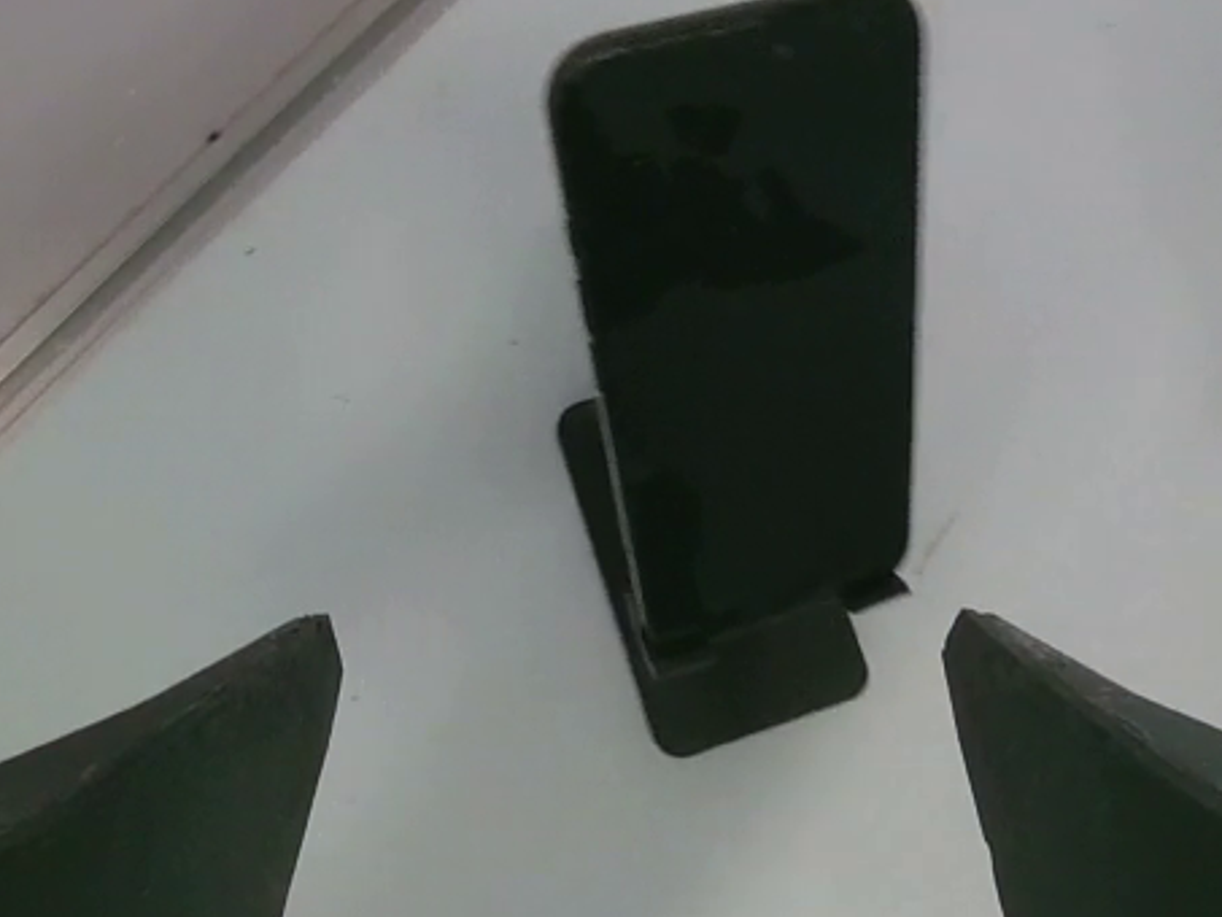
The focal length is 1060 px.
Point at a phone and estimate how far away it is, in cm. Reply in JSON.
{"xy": [735, 146], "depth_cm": 19.6}
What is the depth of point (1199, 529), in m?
0.357
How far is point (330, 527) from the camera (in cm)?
32.8
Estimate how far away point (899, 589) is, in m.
0.276
